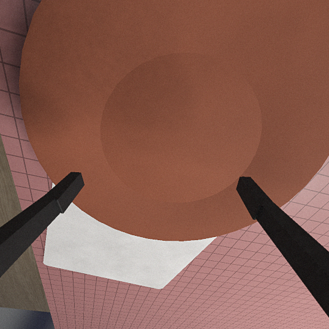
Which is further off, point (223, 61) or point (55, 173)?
point (55, 173)
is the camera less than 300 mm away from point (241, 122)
yes
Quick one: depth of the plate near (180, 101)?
135 mm
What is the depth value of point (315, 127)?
135 mm
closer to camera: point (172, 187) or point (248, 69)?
point (248, 69)
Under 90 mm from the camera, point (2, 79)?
no
